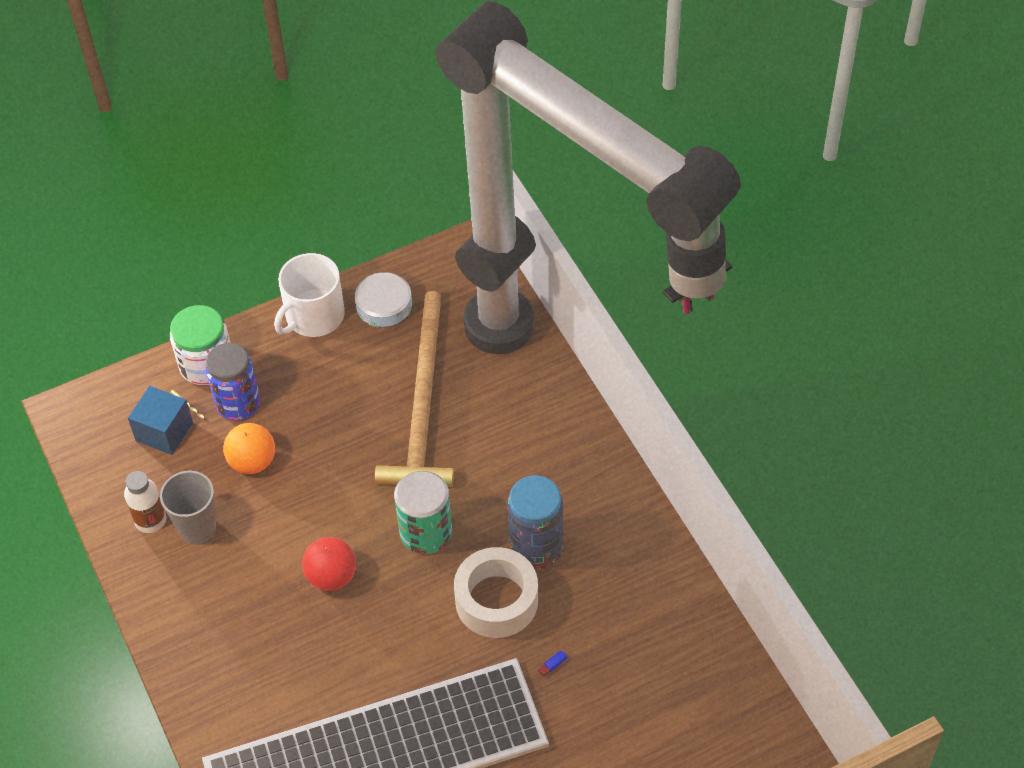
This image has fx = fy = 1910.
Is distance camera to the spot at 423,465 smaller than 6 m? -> yes
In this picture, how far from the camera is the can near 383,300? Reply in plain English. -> Looking through the camera, the can near 383,300 is about 2.87 m away.
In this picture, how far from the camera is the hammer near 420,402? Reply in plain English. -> In camera coordinates, the hammer near 420,402 has a depth of 2.78 m.
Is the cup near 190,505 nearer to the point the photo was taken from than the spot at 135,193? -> yes
